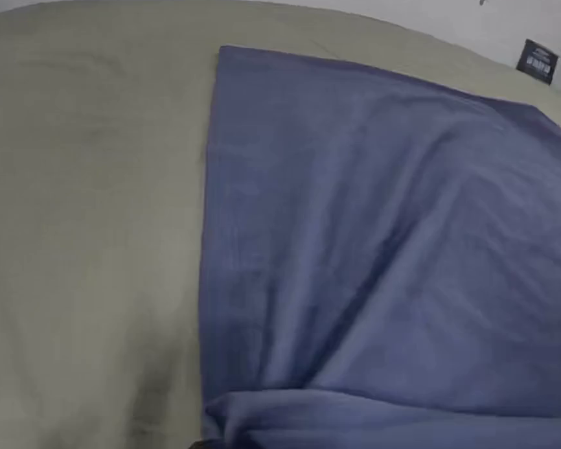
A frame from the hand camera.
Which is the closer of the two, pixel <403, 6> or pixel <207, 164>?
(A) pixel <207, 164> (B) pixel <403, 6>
(A) pixel <207, 164>
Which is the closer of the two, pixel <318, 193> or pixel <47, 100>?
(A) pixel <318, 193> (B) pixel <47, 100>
(A) pixel <318, 193>
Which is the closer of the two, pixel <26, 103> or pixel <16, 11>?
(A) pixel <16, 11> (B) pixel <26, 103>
(B) pixel <26, 103>
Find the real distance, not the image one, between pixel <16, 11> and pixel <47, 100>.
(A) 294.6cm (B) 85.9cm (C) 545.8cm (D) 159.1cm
(B) 85.9cm
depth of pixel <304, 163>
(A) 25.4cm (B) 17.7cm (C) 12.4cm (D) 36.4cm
(A) 25.4cm
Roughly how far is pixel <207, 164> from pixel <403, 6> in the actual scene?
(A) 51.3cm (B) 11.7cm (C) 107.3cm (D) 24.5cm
(C) 107.3cm
